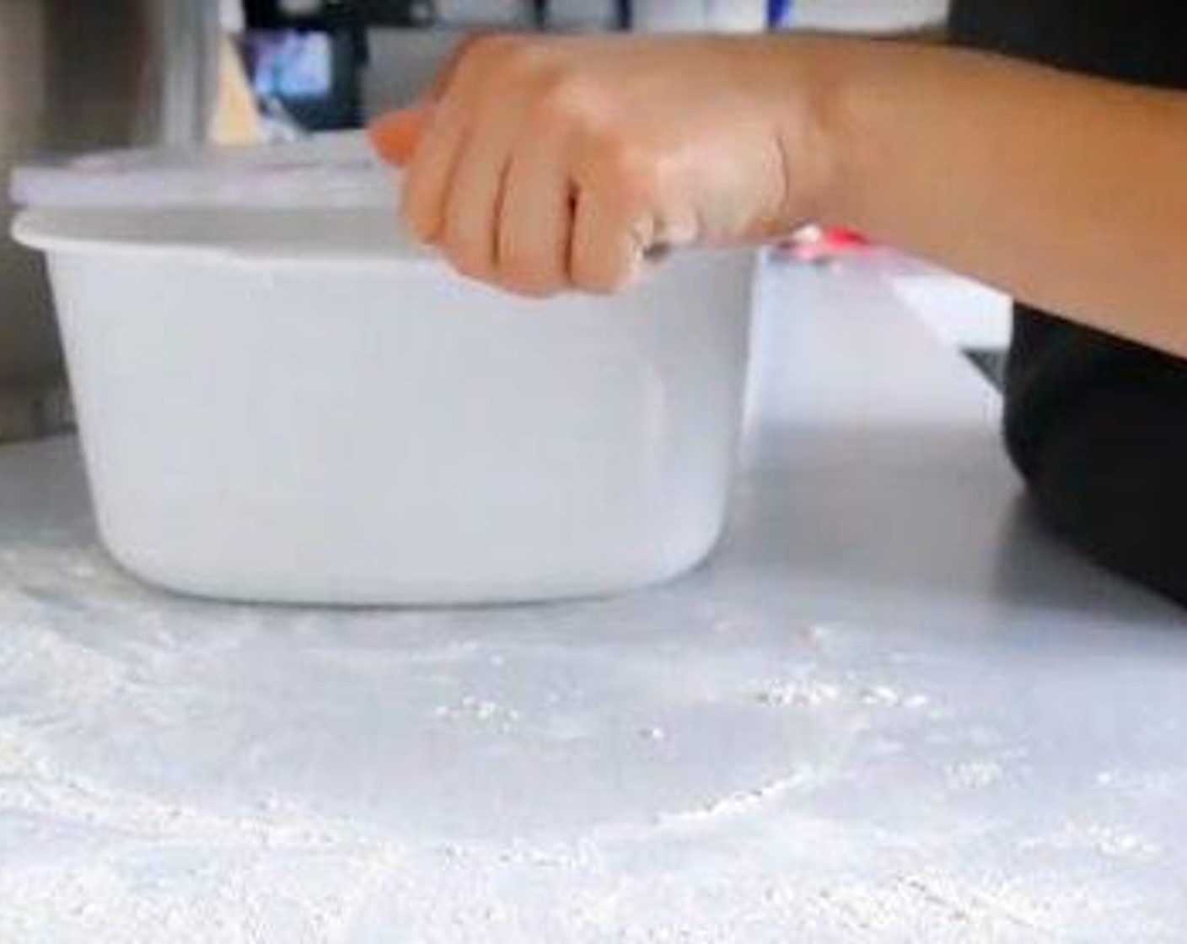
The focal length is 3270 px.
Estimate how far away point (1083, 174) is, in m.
1.058
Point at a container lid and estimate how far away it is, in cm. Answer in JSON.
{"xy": [214, 179], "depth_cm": 123.1}
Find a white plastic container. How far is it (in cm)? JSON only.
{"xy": [377, 394], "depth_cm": 116.6}
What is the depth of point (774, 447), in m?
1.481
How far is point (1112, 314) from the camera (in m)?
1.084
